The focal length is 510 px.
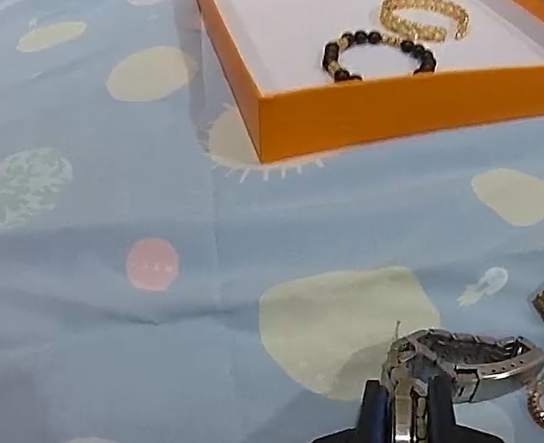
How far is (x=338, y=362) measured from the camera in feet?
0.47

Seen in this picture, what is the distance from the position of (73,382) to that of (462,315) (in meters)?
0.12

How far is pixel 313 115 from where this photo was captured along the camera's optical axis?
192 mm

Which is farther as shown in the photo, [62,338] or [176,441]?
[62,338]

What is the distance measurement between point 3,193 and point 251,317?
132 millimetres

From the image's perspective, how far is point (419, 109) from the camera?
0.665ft

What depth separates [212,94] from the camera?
240 millimetres

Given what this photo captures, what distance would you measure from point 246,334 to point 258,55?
168 millimetres

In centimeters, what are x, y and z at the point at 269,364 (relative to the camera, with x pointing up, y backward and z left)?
(-4.1, -14.4, 0.2)

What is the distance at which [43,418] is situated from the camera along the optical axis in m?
0.14

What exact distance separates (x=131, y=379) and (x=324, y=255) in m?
0.07

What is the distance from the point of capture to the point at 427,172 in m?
0.20

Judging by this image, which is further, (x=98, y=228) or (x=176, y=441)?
(x=98, y=228)

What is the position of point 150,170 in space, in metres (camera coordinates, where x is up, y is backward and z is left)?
(0.021, -0.206, 0.051)

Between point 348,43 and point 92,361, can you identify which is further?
point 348,43

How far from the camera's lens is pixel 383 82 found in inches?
7.46

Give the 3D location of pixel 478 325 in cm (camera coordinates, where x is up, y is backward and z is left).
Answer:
(-3.2, -14.6, -6.3)

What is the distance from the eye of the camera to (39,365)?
14.8cm

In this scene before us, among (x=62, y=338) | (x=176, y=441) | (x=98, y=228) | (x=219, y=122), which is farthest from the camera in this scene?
(x=219, y=122)

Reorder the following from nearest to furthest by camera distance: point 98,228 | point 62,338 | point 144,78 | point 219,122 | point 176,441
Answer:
point 176,441 → point 62,338 → point 98,228 → point 219,122 → point 144,78

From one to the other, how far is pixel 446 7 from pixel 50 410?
319mm

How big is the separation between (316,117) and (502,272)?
0.09m

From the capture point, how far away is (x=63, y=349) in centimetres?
15.2
